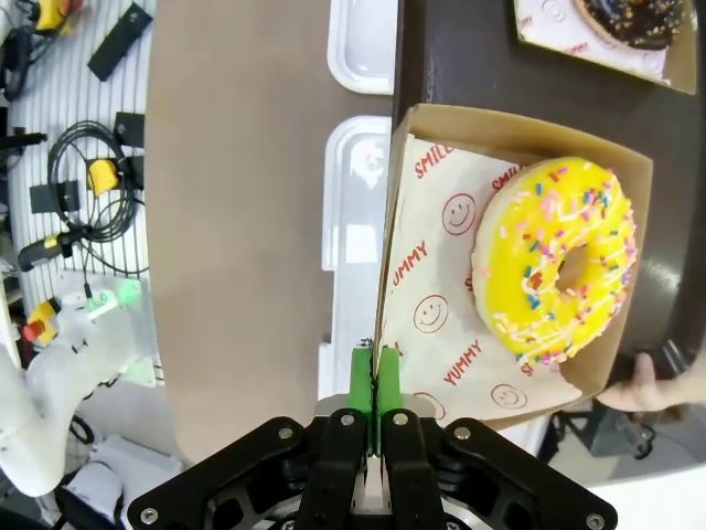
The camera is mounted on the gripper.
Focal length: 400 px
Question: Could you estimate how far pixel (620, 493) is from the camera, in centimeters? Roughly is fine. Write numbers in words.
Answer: Sixty centimetres

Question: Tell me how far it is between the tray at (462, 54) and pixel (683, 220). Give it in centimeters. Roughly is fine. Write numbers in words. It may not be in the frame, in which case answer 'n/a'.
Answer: Twenty-one centimetres

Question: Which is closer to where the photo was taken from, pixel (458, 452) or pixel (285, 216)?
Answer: Pixel (458, 452)

